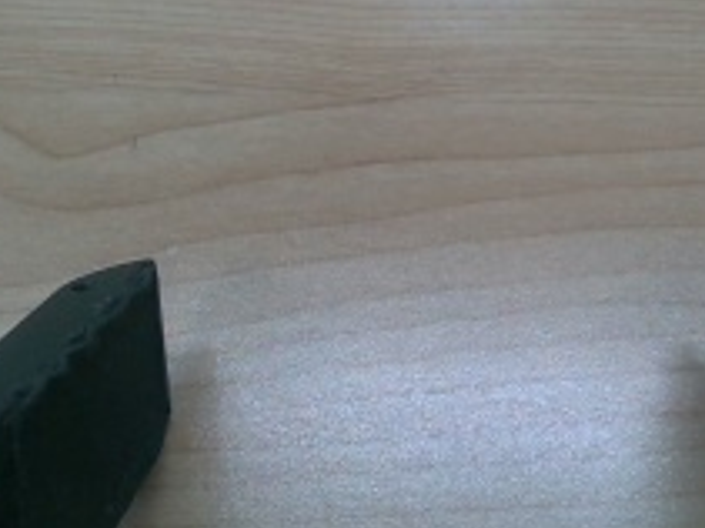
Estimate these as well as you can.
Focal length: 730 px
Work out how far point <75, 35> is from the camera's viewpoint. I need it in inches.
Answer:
In camera coordinates, point <75, 35> has a depth of 5.8 inches.
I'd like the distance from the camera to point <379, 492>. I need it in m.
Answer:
Measured from the camera, point <379, 492> is 0.102 metres away.
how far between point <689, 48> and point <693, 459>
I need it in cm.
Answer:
The distance from point <689, 48> to point <693, 459> is 8.1 centimetres.
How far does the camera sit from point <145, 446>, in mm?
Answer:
Relative to the camera, point <145, 446> sits at a depth of 93 millimetres.
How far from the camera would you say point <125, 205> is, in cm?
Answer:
Relative to the camera, point <125, 205> sits at a depth of 12.6 centimetres.
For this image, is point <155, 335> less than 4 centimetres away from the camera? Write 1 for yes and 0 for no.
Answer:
0
